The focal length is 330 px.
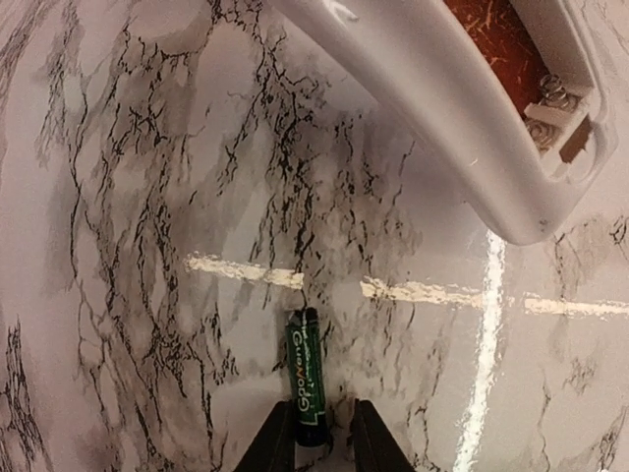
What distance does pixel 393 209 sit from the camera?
0.10m

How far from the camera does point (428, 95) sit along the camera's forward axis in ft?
0.14

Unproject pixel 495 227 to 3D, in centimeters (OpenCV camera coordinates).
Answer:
(3.8, -0.3, 6.6)

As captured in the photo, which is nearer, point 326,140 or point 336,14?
point 336,14

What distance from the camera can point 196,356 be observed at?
10.0 cm

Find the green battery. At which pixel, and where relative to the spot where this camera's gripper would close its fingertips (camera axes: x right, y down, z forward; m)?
[306, 379], offset (-0.005, -0.013, 0.000)

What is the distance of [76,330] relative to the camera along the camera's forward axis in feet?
0.34

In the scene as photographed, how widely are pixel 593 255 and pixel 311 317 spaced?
109mm

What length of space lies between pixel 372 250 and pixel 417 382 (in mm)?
45

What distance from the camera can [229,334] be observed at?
0.10m

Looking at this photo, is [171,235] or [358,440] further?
[171,235]

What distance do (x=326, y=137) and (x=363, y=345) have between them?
69mm

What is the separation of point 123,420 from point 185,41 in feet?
0.51

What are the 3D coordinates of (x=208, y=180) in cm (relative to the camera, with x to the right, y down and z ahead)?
(-3.8, -2.1, 10.8)

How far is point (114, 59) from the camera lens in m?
0.12

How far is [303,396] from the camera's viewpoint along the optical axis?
0.304 feet

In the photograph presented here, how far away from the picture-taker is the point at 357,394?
3.79 inches

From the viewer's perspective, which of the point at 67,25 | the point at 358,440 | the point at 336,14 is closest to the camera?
the point at 336,14
